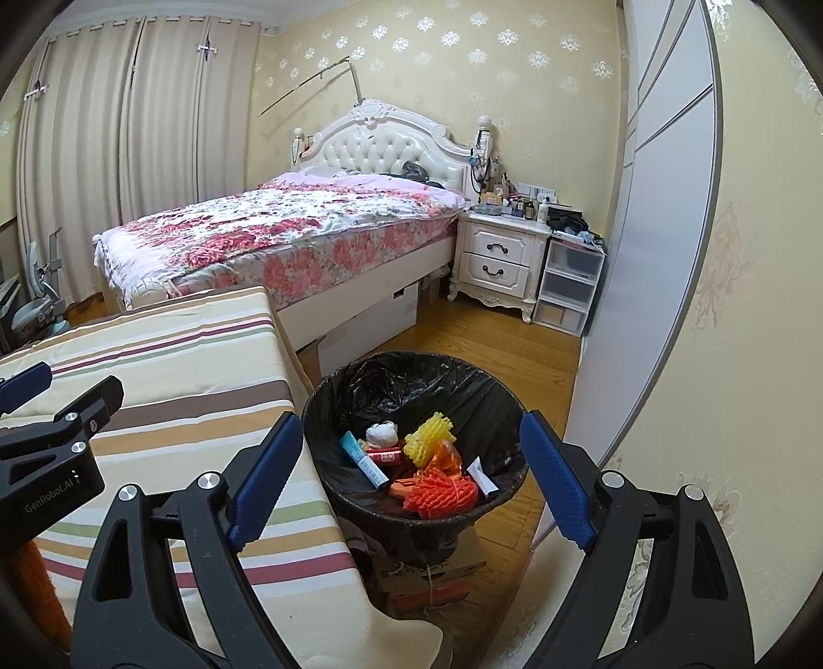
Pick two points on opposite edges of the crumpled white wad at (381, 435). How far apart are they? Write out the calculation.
Real size ≈ 4.4 cm
Endpoints: (366, 438), (397, 433)
Apparent size = √((397 - 366)² + (438 - 433)²) = 31 px
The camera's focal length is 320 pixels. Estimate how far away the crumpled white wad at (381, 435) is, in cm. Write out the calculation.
Distance = focal length · real size / apparent size = 320 · 4.4 / 31 = 45.4 cm
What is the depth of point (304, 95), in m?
2.333
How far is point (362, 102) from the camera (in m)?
2.066
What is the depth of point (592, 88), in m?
1.336
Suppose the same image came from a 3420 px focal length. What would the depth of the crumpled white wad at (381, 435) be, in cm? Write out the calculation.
Distance = focal length · real size / apparent size = 3420 · 4.4 / 31 = 485.4 cm
